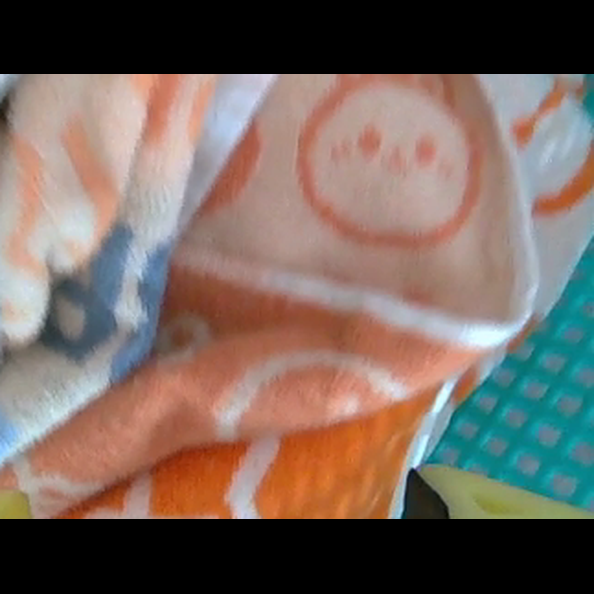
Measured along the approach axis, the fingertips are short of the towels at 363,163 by 105 mm.
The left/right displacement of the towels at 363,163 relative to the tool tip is 37 mm to the right.
